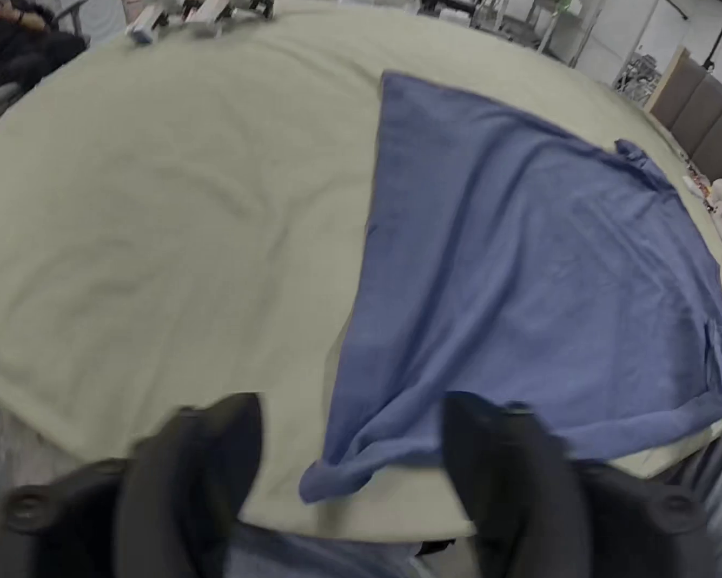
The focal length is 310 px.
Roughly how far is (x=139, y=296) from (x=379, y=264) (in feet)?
0.541

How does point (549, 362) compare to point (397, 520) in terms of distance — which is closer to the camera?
point (397, 520)

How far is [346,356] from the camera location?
0.175 meters

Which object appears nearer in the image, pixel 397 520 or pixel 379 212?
pixel 397 520

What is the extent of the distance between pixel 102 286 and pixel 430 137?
0.330m

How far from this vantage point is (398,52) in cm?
43.7

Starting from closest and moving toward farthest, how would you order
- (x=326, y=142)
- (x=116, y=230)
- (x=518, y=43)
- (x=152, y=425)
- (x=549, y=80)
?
(x=152, y=425), (x=116, y=230), (x=326, y=142), (x=549, y=80), (x=518, y=43)

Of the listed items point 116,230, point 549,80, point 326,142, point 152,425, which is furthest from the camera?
point 549,80

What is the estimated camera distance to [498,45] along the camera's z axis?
63.6 cm

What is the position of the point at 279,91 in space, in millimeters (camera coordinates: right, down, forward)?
(-96, -232, 303)

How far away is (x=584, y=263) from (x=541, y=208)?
2.84 inches

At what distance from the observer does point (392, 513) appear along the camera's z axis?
0.478ft

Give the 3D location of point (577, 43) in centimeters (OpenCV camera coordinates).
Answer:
(246.5, -263.1, 206.5)

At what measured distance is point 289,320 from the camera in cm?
18.0

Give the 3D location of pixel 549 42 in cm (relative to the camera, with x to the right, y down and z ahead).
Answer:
(253.5, -313.9, 261.0)

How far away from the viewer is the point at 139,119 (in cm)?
25.3

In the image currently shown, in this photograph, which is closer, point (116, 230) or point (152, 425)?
point (152, 425)

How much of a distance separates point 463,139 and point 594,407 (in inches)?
11.63

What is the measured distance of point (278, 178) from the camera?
23.1 cm

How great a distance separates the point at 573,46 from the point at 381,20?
3519 mm

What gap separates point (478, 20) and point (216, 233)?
433.2 cm

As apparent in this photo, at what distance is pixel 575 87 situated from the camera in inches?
22.97

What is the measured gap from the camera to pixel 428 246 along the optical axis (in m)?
0.223
